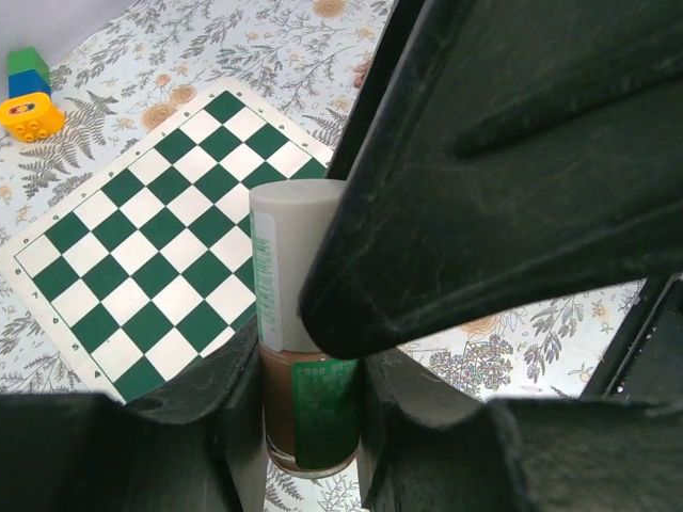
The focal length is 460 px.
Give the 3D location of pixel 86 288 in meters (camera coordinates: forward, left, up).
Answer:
(0.442, 0.253, -0.032)

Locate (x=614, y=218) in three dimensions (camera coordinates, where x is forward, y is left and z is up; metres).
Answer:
(0.062, -0.036, 0.005)

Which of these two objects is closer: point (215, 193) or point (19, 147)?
point (215, 193)

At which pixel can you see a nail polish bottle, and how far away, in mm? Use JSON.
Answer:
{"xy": [323, 400], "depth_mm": 98}

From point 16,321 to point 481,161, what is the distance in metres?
0.505

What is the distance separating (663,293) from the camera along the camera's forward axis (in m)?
0.427

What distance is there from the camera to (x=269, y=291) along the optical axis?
0.090 meters

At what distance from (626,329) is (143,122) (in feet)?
1.787

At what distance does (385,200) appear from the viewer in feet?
0.217

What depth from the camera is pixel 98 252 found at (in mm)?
458

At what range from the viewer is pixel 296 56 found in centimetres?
56.1

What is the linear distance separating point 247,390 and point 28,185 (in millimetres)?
538

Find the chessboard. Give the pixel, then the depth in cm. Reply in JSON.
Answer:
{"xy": [153, 245], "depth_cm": 45.9}

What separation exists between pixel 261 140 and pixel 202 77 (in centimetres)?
12.8

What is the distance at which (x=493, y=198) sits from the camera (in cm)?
6.4

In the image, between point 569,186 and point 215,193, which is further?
point 215,193

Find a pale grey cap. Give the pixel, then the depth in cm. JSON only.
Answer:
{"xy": [289, 251], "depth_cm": 8.5}

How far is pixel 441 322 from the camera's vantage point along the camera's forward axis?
0.069 m

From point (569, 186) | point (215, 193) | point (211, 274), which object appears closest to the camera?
point (569, 186)

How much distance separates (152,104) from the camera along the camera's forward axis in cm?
53.8
